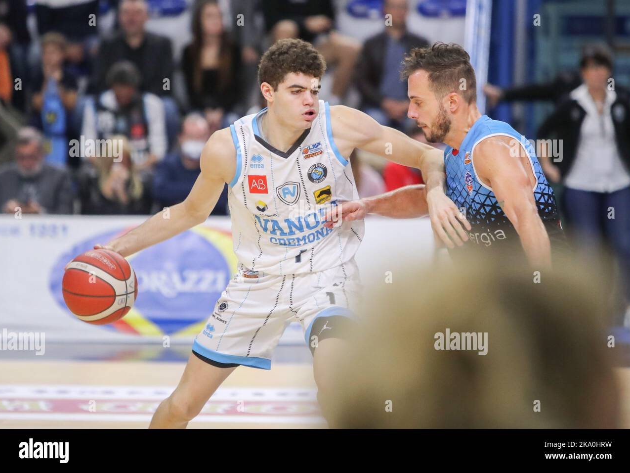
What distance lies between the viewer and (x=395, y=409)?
3156 millimetres

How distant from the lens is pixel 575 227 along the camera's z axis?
25.4 ft

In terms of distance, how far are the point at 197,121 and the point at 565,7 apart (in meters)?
4.39

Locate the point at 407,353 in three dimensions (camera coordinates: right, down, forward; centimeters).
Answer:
(38, 47, 317)

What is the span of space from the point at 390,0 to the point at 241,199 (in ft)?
16.8

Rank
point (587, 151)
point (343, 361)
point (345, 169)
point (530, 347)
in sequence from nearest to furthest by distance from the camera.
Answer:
point (530, 347), point (343, 361), point (345, 169), point (587, 151)

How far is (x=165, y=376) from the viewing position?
21.1ft

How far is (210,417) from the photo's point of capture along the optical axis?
5387mm

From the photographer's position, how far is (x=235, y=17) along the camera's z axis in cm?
879

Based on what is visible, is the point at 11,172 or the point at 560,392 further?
the point at 11,172

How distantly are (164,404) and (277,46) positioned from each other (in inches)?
78.8

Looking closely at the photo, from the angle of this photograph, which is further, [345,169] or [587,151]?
[587,151]

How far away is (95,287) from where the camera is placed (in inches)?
165

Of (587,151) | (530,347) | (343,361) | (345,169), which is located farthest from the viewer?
(587,151)

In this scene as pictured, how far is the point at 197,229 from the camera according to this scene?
7.87m

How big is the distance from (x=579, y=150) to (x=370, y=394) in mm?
5519

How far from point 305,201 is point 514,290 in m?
1.48

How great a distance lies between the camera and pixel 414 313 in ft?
10.4

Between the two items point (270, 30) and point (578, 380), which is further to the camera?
point (270, 30)

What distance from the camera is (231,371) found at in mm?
4219

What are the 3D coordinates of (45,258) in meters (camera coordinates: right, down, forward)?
(-2.70, 0.22, 7.82)

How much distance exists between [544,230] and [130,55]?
6.43 m

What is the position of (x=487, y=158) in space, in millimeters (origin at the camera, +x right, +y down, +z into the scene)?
(835, -379, 3777)
